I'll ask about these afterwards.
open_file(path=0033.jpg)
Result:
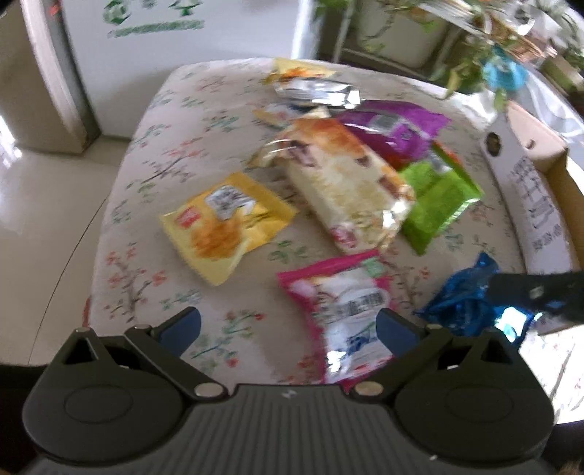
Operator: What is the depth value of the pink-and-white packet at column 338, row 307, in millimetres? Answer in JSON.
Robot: {"answer_mm": 154}
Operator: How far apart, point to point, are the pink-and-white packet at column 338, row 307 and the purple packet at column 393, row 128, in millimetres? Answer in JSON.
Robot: {"answer_mm": 141}
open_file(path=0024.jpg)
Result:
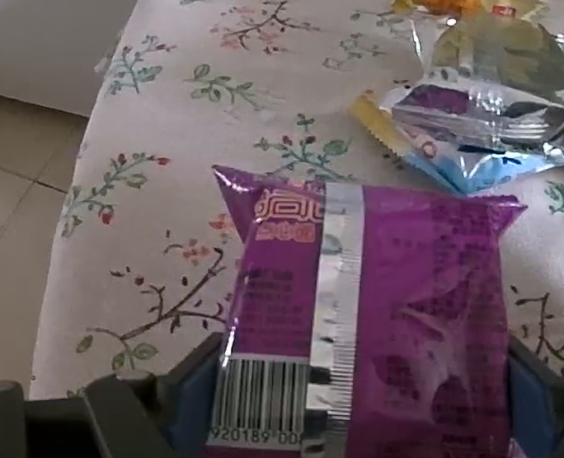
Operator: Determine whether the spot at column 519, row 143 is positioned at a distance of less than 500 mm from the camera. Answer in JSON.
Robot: {"answer": true}
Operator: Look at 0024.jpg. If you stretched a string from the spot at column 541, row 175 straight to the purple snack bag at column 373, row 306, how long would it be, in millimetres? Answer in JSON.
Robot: {"answer_mm": 148}
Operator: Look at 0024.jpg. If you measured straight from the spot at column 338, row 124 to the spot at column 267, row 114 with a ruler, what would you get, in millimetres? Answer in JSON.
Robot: {"answer_mm": 31}
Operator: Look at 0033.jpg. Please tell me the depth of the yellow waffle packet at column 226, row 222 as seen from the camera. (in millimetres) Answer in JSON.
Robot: {"answer_mm": 178}
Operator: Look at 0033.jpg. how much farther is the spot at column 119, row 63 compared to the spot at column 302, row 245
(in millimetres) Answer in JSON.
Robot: {"answer_mm": 185}
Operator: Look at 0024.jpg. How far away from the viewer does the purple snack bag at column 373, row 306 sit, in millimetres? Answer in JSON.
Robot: {"answer_mm": 130}
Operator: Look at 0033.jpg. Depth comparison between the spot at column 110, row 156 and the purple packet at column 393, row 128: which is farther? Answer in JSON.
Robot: {"answer": "spot at column 110, row 156"}
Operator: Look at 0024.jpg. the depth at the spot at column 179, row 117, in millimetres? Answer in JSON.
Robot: {"answer_mm": 266}
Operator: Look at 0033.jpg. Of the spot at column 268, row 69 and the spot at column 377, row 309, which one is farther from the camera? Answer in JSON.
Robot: {"answer": "spot at column 268, row 69"}
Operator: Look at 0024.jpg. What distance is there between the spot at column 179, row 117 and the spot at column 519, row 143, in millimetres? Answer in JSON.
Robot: {"answer_mm": 145}
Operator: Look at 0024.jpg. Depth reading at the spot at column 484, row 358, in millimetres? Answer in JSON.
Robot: {"answer_mm": 123}
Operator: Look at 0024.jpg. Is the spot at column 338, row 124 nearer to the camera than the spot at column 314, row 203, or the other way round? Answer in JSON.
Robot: {"answer": "spot at column 314, row 203"}
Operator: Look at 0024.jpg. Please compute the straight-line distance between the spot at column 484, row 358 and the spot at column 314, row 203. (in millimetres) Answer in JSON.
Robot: {"answer_mm": 53}
